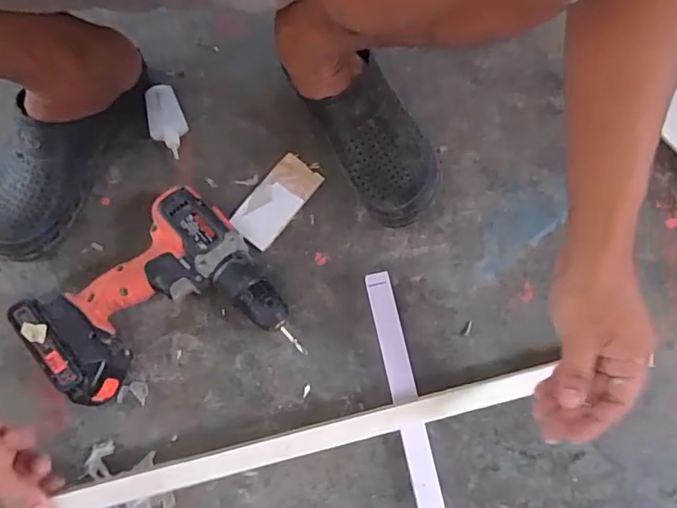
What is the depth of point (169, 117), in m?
0.581
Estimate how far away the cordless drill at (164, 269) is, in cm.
51.7
